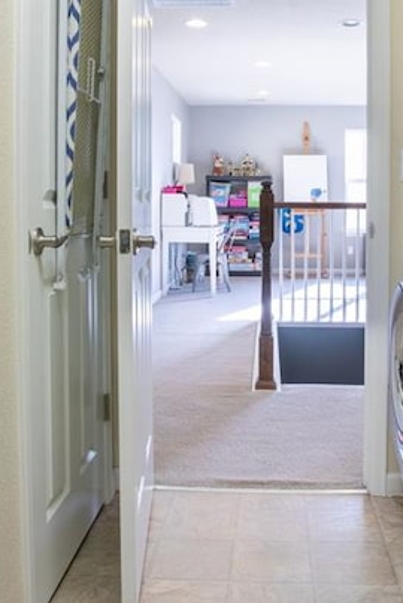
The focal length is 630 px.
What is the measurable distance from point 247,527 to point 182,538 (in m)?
0.20

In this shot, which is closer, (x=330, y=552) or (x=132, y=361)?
(x=132, y=361)

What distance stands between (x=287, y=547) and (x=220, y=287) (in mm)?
5676

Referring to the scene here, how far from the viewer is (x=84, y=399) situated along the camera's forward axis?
1.93 m

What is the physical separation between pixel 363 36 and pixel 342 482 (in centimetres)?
411

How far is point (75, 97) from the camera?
157cm

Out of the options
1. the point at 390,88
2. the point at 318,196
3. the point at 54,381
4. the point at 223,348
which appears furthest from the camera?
the point at 318,196

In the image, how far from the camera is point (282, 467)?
96.8 inches

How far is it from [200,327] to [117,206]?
3.69m

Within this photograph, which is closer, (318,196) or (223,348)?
(223,348)

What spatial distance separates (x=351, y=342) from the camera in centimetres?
438

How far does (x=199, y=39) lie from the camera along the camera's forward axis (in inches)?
206

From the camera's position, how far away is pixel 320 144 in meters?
9.06

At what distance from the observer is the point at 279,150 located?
9.14 m

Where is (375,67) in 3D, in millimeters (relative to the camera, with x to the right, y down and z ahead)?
(589, -794, 1984)

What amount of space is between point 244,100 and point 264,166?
1.06 meters

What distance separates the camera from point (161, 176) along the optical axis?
7.14 m

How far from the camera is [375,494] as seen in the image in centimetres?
223

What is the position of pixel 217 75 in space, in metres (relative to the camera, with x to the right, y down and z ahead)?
(0.18, -2.59, 6.80)

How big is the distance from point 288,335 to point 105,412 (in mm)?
2480

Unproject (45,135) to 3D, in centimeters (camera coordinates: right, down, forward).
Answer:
(-37, -41, 150)

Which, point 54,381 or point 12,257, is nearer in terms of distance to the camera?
point 12,257

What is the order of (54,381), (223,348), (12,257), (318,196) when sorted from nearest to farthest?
(12,257) < (54,381) < (223,348) < (318,196)
